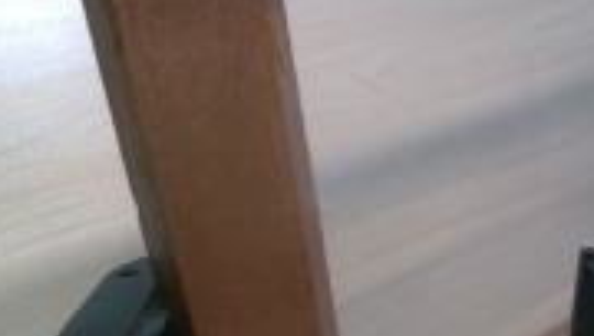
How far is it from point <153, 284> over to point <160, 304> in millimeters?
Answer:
3 mm.
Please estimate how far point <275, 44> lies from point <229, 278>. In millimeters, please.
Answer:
28 mm.
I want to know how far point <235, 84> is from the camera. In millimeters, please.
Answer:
84 mm.
